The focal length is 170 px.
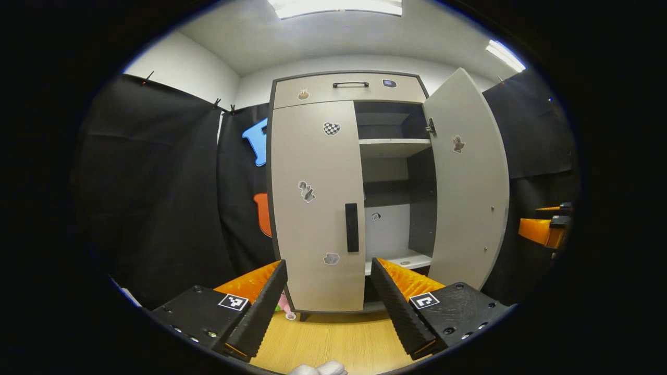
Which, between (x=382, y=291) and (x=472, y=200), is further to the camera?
(x=472, y=200)

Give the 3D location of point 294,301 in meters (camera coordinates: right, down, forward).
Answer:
(-0.128, 0.436, 0.446)

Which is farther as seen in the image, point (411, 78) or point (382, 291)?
point (411, 78)

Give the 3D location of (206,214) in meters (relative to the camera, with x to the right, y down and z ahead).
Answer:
(-0.682, 0.150, 0.720)

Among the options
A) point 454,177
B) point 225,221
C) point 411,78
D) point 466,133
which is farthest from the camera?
point 225,221

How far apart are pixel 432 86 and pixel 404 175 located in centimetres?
122.7

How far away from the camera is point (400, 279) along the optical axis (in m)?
0.102

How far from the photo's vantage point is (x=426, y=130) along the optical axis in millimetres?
429

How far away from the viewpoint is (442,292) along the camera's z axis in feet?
0.209

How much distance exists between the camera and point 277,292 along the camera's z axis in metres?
0.107

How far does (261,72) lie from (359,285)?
7.181ft

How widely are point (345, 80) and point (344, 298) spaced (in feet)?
2.662

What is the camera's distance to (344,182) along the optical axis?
0.432 meters

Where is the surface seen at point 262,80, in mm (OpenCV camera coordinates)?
(-721, -1305, 1277)

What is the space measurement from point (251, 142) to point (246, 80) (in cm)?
123.9

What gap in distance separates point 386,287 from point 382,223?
2.067ft

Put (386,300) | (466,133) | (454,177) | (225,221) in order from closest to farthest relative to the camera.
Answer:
(386,300) < (466,133) < (454,177) < (225,221)

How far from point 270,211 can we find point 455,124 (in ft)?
1.788

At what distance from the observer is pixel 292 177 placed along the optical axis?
0.435 meters

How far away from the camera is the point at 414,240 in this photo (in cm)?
61.9

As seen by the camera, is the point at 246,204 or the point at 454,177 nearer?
the point at 454,177

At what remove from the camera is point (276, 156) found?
1.428 ft

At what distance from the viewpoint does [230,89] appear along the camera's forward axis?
1197 millimetres
